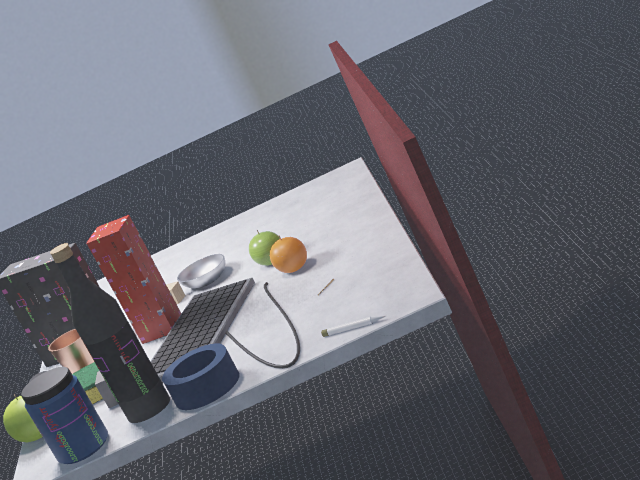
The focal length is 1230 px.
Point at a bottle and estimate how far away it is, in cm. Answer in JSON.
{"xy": [112, 343], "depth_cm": 188.7}
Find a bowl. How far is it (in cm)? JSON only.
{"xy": [202, 271], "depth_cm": 242.1}
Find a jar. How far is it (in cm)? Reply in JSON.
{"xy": [64, 415], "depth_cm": 186.9}
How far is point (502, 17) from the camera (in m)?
6.059
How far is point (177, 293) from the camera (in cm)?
234.9
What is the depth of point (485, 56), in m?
5.555
